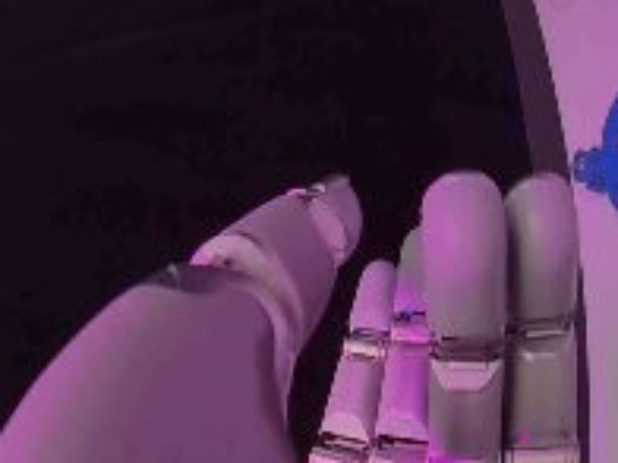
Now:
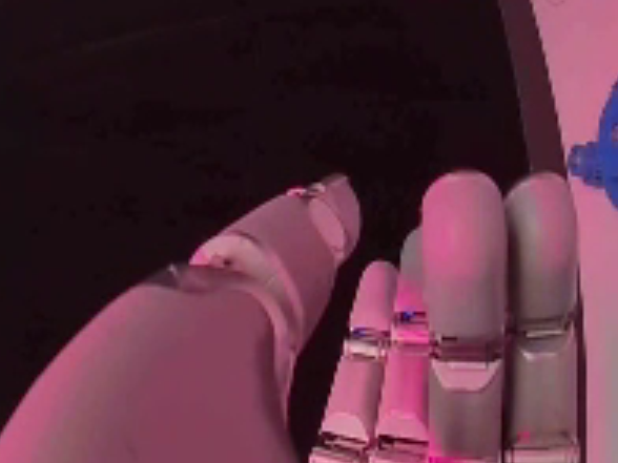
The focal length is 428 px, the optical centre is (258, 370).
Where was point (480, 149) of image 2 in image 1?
[482, 150]
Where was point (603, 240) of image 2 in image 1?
[607, 246]
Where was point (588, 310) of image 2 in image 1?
[590, 315]
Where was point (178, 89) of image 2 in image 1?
[179, 90]
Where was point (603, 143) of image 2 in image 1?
[607, 149]
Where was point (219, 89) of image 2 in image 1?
[220, 90]
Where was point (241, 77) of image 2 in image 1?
[243, 77]
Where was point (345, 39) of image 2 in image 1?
[347, 40]
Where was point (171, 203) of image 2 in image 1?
[173, 203]
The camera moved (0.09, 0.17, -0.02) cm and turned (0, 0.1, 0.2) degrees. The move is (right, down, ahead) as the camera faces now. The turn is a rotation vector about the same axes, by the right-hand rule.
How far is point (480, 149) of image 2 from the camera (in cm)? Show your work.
Match in image 1: (482, 150)
Lens distortion: too large to triangulate
Estimated depth: about 62.3 cm
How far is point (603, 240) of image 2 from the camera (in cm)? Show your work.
Match in image 1: (607, 246)
Lens distortion: too large to triangulate
Estimated depth: about 20.5 cm
